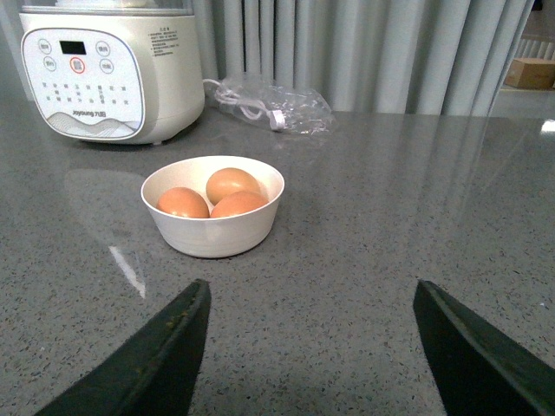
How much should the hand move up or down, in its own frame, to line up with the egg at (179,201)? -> The up/down move of the end effector in its own frame that lines it up with the egg at (179,201) is 0.062 metres down.
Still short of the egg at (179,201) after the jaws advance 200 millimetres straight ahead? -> Nope.
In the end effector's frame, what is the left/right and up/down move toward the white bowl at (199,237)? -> You'd move 0.067 metres to the left and 0.076 metres down.
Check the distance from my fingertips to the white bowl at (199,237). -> Something like 0.170 metres.
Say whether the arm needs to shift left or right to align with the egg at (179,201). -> I'm going with left.
